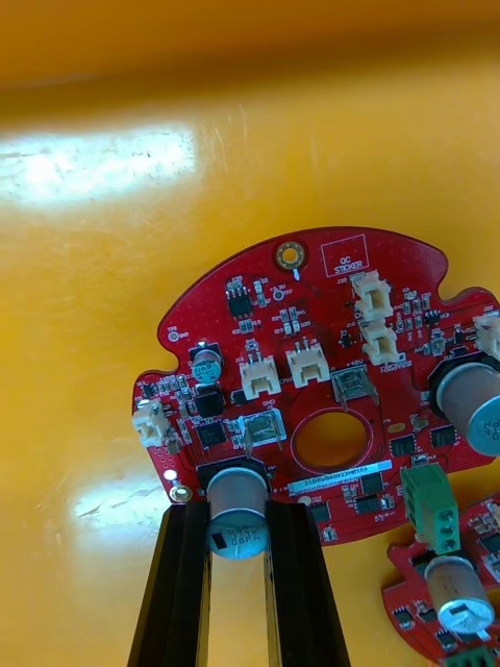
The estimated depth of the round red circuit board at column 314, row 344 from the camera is 10.8 cm.
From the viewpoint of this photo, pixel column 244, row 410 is 11.4 cm away.
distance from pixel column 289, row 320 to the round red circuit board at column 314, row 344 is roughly 0.9 cm
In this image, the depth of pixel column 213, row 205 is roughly 10.8 cm.
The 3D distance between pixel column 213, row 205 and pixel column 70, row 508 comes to 10.8 cm.
